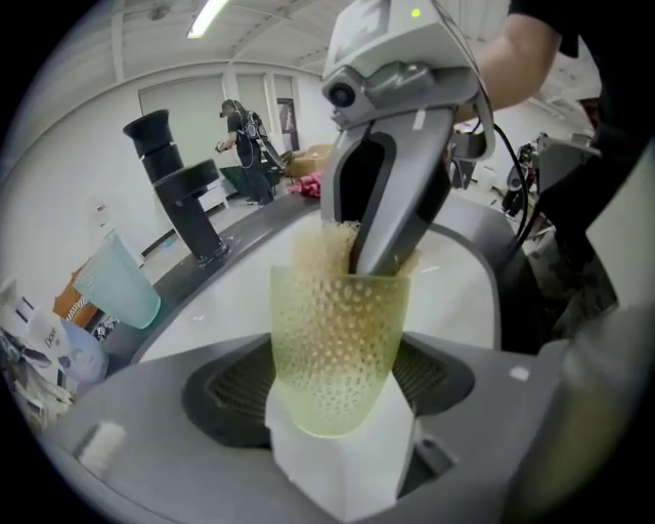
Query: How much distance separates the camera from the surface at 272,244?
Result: It's 22.3 cm away.
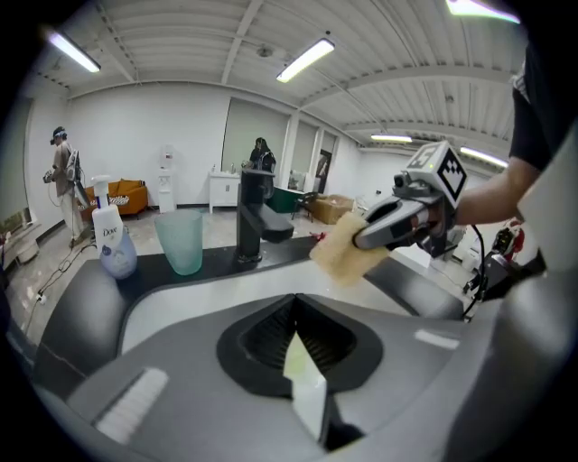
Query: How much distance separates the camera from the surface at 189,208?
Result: It's 263.0 cm away.
